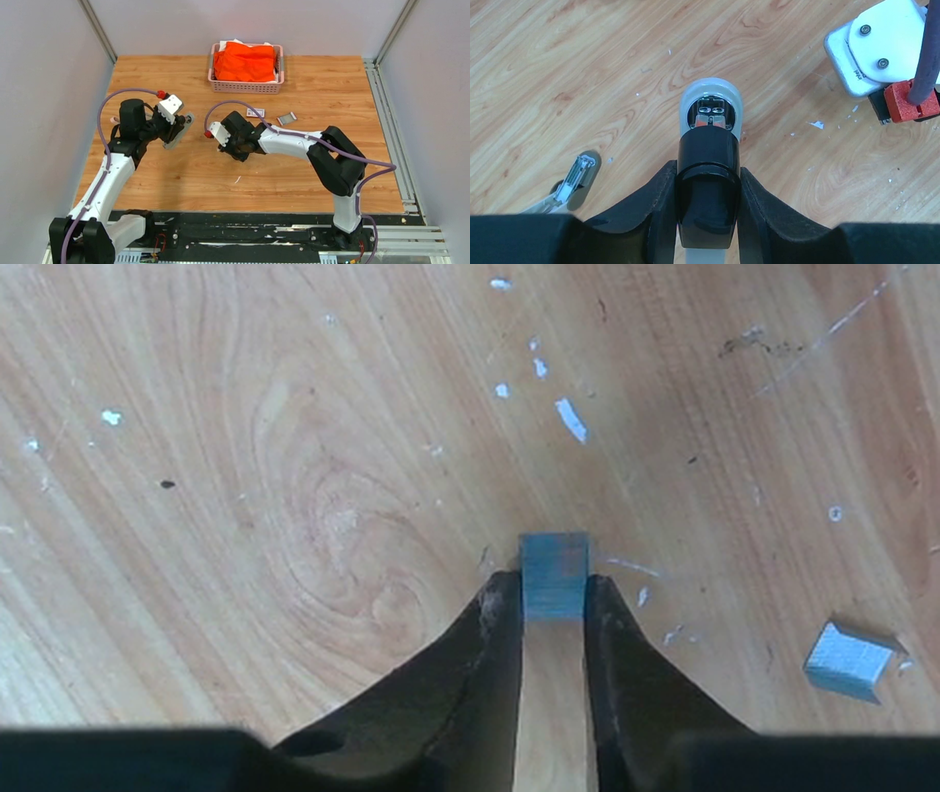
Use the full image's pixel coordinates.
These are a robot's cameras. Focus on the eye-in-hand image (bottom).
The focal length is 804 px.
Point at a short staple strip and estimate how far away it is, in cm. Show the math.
Location: (553, 562)
Edge pixels: (553, 533), (553, 621)
Span in pixels = 621 − 533 = 88 px
Actual span ≈ 1.7 cm
Distance = focal length × actual span ÷ span in pixels = 804 × 1.7 ÷ 88 = 15.5 cm
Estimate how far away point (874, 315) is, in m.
0.141
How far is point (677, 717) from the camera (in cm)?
8.2
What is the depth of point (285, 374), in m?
0.135
